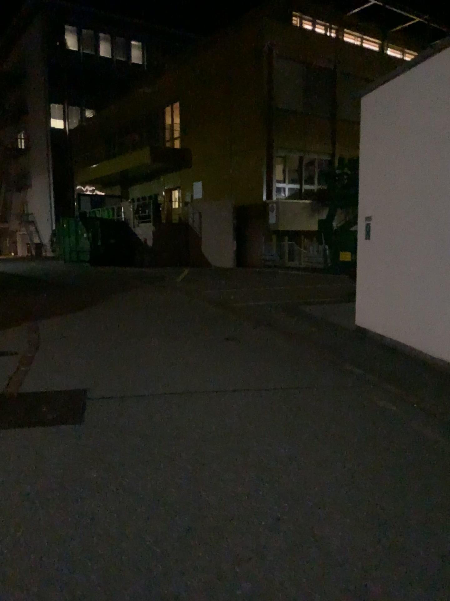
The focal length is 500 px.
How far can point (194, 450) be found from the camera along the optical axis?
3.29 meters

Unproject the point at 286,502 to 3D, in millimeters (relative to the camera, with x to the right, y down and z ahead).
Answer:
(337, 1133, 2695)

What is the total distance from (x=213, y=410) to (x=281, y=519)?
4.99 feet

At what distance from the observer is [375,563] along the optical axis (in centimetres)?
223

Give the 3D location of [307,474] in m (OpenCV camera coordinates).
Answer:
(0.51, 1.10, 3.02)

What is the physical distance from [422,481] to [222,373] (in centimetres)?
230

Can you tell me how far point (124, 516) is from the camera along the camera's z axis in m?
2.52

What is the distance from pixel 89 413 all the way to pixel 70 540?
1.60 m

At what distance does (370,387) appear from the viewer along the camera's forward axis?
183 inches

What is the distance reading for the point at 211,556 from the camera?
2.24 metres

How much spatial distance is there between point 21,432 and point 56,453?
493mm

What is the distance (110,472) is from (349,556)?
1449 millimetres

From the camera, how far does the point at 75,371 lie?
4.94 metres

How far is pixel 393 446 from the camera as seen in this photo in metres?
3.46

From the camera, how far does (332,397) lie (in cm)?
439

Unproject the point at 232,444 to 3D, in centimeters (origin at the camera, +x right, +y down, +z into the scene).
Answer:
(6, 103, 342)

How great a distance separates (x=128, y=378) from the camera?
472 cm
